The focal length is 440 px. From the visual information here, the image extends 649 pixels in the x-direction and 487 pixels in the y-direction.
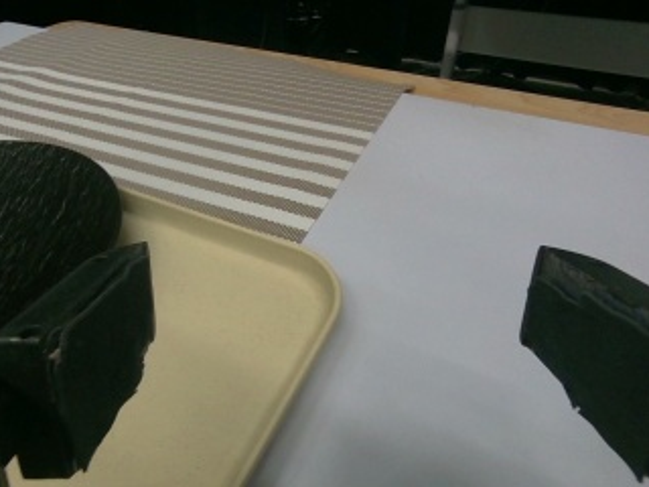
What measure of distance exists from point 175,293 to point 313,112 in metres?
0.211

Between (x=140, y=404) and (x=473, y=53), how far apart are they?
1732 mm

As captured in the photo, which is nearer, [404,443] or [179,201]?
[404,443]

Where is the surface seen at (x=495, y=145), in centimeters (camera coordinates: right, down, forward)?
(12.3, -7.1, 32.7)

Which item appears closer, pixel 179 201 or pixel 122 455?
pixel 122 455

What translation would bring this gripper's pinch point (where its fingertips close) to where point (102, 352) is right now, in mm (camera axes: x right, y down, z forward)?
(-36, 9, -45)

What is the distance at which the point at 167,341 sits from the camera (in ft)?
0.613

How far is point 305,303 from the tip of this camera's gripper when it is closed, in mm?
95

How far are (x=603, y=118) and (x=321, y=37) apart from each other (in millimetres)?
1643

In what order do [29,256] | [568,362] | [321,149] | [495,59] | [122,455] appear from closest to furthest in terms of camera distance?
[568,362] < [122,455] < [29,256] < [321,149] < [495,59]

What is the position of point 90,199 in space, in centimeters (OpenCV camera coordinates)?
(-12.7, -2.4, 22.9)

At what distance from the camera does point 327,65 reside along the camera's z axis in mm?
492

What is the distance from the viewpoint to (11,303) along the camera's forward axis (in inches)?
7.34

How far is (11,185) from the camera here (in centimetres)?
23.5

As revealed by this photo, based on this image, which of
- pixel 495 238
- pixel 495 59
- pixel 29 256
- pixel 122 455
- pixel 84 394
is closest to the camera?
pixel 84 394

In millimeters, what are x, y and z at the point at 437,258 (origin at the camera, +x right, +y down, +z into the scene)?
(58, 8, 236)

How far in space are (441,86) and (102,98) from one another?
32.5 centimetres

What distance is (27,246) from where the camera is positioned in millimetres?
208

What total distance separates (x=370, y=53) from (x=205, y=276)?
173.8 centimetres

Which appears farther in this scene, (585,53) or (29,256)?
(585,53)

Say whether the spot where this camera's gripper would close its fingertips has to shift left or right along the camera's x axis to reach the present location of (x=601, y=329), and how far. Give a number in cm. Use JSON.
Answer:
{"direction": "right", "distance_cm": 4.4}

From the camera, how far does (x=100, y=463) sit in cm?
14.9

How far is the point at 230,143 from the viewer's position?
32.0cm

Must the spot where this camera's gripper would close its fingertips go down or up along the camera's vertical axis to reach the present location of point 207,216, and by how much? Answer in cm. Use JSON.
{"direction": "up", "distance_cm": 2.3}

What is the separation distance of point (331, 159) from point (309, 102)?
0.093 meters

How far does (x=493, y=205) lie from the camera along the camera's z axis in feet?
0.891

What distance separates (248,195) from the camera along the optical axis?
0.273 meters
